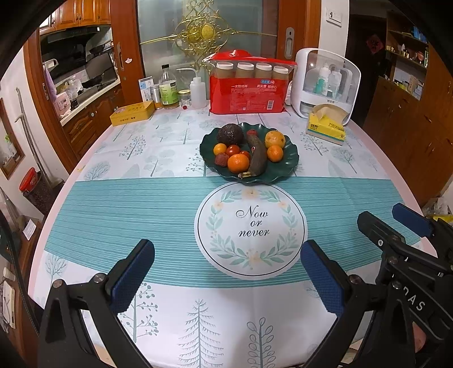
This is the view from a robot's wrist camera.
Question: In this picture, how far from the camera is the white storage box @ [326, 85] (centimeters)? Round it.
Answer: About 51 cm

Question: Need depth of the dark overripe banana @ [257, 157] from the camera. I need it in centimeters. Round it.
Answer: About 36 cm

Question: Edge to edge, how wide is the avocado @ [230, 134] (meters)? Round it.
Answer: About 0.06 m

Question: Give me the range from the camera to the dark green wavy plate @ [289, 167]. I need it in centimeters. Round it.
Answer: About 37 cm

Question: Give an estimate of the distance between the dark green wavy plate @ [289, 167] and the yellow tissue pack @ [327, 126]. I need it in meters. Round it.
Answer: About 0.25 m

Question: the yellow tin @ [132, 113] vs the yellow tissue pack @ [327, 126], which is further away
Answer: The yellow tin

